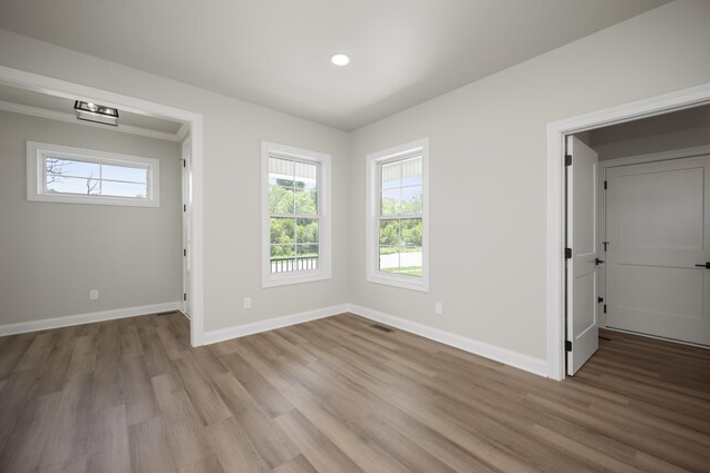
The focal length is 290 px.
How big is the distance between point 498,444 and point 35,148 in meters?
5.89

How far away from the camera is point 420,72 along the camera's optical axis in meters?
2.89

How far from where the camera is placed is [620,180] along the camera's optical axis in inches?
152

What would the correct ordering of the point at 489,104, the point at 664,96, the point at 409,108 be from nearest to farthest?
the point at 664,96 → the point at 489,104 → the point at 409,108

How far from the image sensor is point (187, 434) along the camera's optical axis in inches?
72.4

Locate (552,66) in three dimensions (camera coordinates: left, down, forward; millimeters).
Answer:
(-1709, -1476, 2542)

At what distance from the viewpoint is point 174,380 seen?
8.27ft

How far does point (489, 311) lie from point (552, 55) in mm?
2392

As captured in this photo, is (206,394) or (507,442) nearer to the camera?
(507,442)

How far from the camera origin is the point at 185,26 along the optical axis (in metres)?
2.26

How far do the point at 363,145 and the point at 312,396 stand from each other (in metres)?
3.45

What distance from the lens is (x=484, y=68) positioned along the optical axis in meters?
2.82

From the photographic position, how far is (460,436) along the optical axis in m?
1.82

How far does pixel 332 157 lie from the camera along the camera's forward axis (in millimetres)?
4500

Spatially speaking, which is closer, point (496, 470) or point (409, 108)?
point (496, 470)

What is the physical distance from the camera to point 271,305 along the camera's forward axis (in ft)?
12.7

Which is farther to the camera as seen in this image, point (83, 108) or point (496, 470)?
point (83, 108)

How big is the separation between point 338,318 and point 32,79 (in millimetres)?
3966

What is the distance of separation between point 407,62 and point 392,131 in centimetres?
128

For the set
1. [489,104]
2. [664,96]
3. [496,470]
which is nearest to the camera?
[496,470]

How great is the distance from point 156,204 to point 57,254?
4.39 ft

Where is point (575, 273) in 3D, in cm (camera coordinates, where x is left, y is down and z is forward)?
(-197, 33, 262)

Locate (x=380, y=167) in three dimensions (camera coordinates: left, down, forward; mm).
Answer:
(-383, -1029, 4372)
